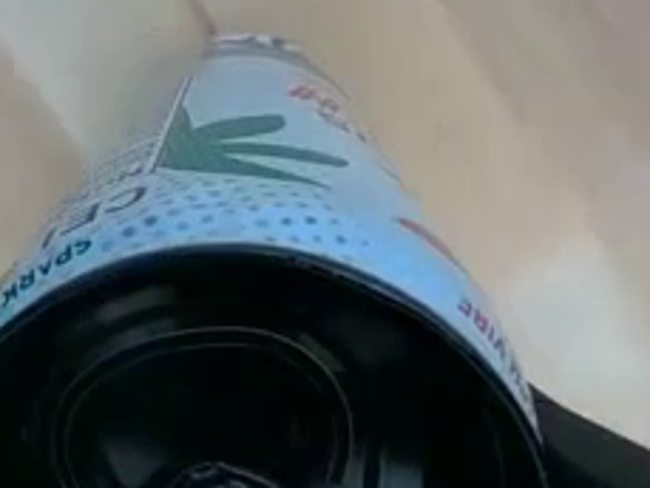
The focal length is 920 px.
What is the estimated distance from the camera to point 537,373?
25.4 cm

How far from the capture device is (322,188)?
9.3cm

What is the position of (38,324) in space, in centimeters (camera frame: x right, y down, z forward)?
(-2.4, 0.7, 7.4)

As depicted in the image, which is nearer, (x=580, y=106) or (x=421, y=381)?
(x=421, y=381)

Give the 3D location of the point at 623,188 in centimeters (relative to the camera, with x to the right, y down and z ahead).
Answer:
(7.0, -1.3, 23.9)

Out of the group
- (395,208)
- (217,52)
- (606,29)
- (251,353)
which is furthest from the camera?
(606,29)

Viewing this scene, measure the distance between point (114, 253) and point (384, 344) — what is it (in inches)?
0.92

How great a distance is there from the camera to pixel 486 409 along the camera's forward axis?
8.0 cm

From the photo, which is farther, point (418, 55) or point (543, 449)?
point (418, 55)

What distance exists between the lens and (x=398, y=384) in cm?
7.9

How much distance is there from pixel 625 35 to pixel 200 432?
0.600 ft

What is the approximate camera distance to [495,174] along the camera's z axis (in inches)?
9.43

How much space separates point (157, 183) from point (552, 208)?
16.7cm

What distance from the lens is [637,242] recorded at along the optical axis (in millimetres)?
243

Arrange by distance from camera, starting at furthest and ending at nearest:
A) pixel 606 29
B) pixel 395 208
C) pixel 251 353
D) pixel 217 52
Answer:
1. pixel 606 29
2. pixel 217 52
3. pixel 395 208
4. pixel 251 353

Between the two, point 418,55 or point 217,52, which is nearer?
point 217,52

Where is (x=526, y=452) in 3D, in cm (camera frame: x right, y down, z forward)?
(1.6, 1.7, 7.9)

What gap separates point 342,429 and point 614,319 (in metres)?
0.184

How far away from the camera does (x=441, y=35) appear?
0.231 metres

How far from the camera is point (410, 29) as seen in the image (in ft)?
0.756

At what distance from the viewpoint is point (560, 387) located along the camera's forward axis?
25.5 centimetres

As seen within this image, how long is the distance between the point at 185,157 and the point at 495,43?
147mm

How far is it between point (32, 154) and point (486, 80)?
11.7cm
